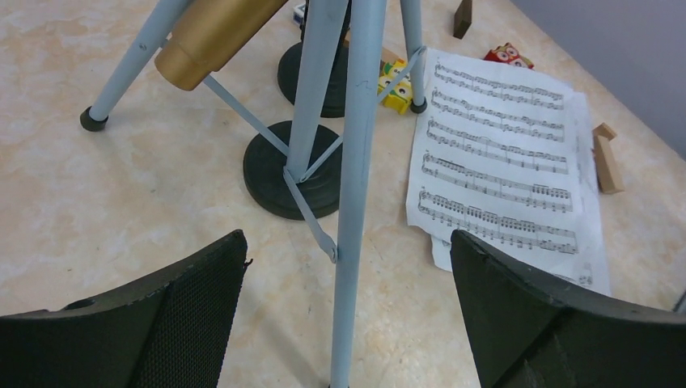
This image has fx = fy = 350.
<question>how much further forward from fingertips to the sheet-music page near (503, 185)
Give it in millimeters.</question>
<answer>The sheet-music page near (503, 185): 193 millimeters.</answer>
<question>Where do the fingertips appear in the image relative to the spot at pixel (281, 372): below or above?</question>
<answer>In the image, the fingertips are above the spot at pixel (281, 372).</answer>
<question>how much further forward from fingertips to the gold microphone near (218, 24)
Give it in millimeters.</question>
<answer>The gold microphone near (218, 24): 94 millimeters.</answer>
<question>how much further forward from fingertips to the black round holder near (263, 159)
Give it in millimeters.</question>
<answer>The black round holder near (263, 159): 160 millimeters.</answer>
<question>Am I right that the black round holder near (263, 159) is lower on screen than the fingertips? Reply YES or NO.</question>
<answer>NO.</answer>
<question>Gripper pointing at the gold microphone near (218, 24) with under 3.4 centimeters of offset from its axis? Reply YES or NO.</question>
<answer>NO</answer>
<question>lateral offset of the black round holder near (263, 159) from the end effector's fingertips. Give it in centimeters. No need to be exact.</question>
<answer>8 centimeters to the left, roughly.</answer>
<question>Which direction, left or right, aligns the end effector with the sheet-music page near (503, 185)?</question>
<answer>I'd say right.</answer>
